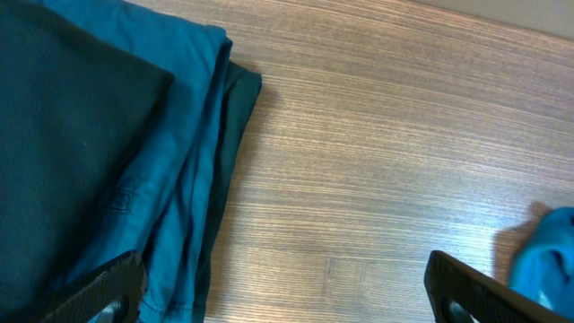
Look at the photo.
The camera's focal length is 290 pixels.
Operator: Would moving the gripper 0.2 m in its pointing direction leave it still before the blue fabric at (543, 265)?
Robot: no
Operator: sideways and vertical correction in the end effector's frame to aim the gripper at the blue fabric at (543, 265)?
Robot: right: 0.268 m, then down: 0.157 m
